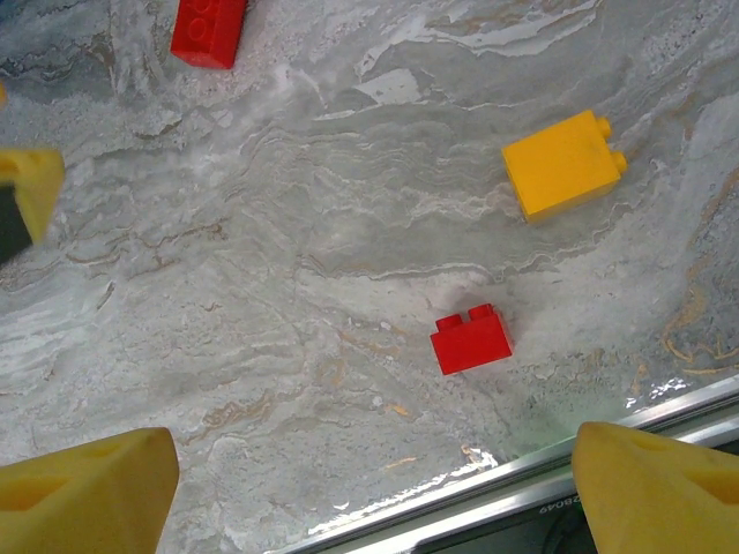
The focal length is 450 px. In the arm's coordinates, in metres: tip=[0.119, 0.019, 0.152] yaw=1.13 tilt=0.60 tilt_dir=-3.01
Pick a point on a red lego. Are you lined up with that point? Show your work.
Red lego: at (468, 345)
Where the gripper would land if lowered straight down: (464, 368)
Offset right in the image ≈ 0.003 m
Offset up in the image ≈ 0.010 m
Image right, in the arm's axes = (cos(yaw), sin(yaw)) = (cos(1.13), sin(1.13)) = (0.427, 0.904)
Image up, in the arm's axes = (-sin(yaw), cos(yaw)) = (-0.904, 0.427)
Move = offset right × image right + offset up × image up = 0.003 × (0.427, 0.904) + 0.010 × (-0.904, 0.427) = (-0.008, 0.007) m
Target = tip + move = (0.119, 0.019) + (-0.008, 0.007) = (0.111, 0.026) m
Length of the move = √((-0.008)² + 0.007²) = 0.011 m
Lined up (within 0.02 m)? 0.011 < 0.02, so yes
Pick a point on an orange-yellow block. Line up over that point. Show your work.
Orange-yellow block: at (562, 166)
Where the gripper would land if lowered straight down: (464, 368)
Offset right in the image ≈ 0.044 m
Offset up in the image ≈ 0.085 m
Image right, in the arm's axes = (cos(yaw), sin(yaw)) = (cos(1.13), sin(1.13)) = (0.427, 0.904)
Image up, in the arm's axes = (-sin(yaw), cos(yaw)) = (-0.904, 0.427)
Move = offset right × image right + offset up × image up = 0.044 × (0.427, 0.904) + 0.085 × (-0.904, 0.427) = (-0.058, 0.076) m
Target = tip + move = (0.119, 0.019) + (-0.058, 0.076) = (0.061, 0.095) m
Length of the move = √((-0.058)² + 0.076²) = 0.096 m
Lined up before moving (within 0.02 m)? 0.096 ≥ 0.02, so no
